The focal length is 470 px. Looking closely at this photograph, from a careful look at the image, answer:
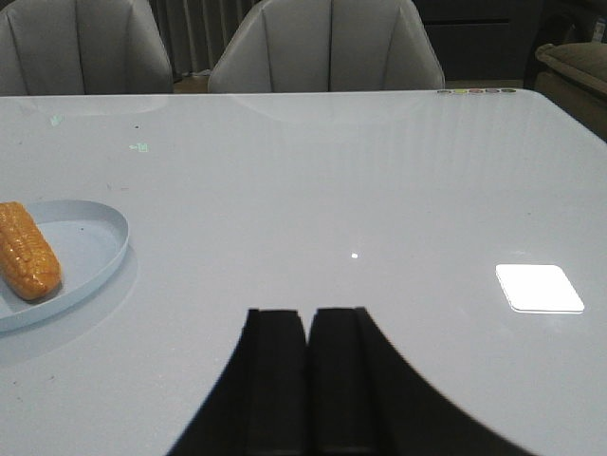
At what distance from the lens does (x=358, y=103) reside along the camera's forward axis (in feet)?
2.674

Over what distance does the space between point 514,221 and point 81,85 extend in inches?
43.06

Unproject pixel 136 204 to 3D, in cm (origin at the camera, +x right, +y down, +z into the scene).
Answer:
(-18.2, -1.4, 52.0)

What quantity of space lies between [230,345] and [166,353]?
0.045 m

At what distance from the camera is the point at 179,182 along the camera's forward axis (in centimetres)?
56.4

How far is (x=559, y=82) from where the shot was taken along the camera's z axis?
4.900 ft

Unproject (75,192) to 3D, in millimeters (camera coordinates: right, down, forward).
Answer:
(-263, -29, 550)

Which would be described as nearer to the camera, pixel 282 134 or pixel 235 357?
pixel 235 357

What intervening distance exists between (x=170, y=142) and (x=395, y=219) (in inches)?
14.50

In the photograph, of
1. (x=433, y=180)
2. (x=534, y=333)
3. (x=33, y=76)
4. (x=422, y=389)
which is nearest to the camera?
(x=422, y=389)

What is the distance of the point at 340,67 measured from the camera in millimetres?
1009

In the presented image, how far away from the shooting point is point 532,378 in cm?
30.3

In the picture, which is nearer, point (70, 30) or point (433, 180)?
point (433, 180)

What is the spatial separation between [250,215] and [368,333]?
0.397 metres

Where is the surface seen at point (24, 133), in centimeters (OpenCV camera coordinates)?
(-42.9, -12.9, 73.1)

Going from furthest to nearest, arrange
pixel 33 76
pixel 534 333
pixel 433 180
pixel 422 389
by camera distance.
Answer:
pixel 33 76 > pixel 433 180 > pixel 534 333 > pixel 422 389

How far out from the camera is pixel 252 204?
512 mm

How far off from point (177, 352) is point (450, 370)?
0.187 m

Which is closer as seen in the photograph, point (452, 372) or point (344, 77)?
point (452, 372)

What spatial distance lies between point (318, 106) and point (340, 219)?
0.379 m

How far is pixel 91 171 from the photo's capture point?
59.9 cm

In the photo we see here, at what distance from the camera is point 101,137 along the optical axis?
70.3 cm

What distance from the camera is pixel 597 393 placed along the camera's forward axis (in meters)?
0.292
